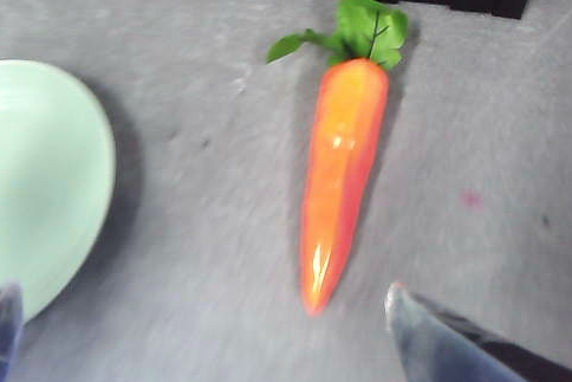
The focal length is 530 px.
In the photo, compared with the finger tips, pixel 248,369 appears lower.
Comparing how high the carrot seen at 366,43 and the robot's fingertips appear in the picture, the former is higher.
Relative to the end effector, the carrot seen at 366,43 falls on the right.
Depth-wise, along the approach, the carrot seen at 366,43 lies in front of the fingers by 21.0 centimetres.
